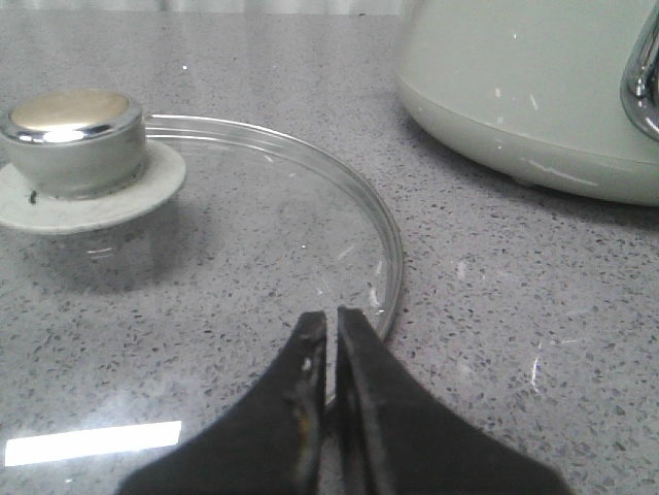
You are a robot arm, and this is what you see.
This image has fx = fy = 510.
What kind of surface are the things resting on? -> A speckled grey countertop
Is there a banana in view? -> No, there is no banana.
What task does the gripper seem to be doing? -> It seems to be reaching for or handling a clear round lid by its rim.
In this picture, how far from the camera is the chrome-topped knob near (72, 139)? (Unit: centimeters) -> 17.2 cm.
